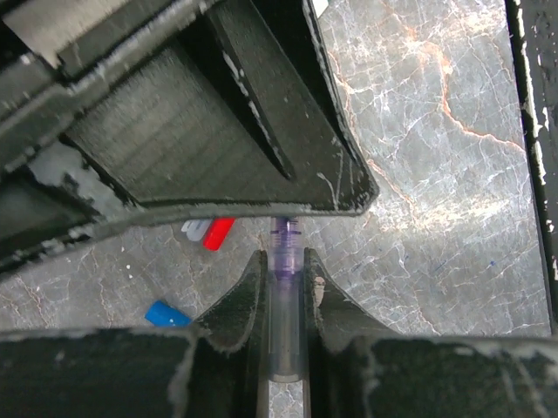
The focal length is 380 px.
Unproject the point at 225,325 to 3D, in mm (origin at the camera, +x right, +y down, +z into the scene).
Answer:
(-11, 24, 78)

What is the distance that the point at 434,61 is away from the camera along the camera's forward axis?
0.245 meters

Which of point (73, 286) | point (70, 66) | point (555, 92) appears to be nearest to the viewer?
point (70, 66)

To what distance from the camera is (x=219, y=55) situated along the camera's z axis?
8.3 cm

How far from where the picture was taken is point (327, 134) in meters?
0.112

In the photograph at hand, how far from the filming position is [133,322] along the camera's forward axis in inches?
11.16

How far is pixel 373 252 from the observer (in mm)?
264

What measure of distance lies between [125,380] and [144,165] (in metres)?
0.059

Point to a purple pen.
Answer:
(287, 297)

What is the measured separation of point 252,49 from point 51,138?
5.2cm

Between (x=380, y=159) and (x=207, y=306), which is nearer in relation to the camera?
(x=380, y=159)

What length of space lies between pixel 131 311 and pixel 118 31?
25.4 cm

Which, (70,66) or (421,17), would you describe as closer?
(70,66)

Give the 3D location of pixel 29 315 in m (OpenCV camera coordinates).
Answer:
(-0.188, 0.081, 0.289)

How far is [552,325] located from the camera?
261mm

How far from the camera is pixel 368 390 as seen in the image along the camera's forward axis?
0.031 metres

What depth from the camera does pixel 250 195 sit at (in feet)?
0.326

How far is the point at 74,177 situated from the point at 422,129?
9.03 inches
